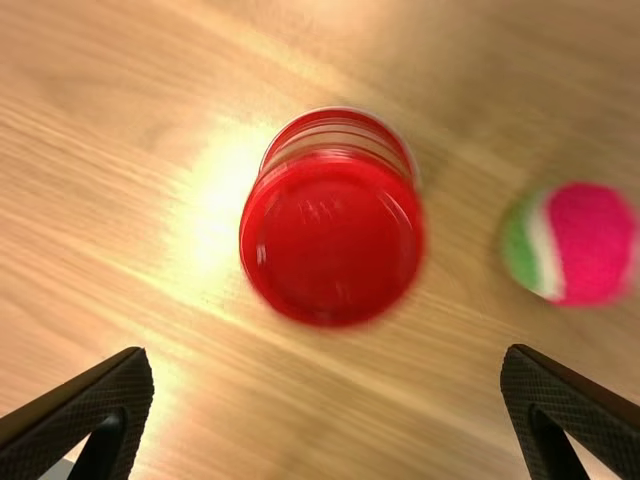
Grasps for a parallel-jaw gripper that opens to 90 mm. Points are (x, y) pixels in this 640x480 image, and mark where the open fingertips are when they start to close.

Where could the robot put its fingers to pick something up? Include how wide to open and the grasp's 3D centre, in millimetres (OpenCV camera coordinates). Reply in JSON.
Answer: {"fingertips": [[227, 216], [439, 233]], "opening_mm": 85, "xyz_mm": [4, -5, 157]}

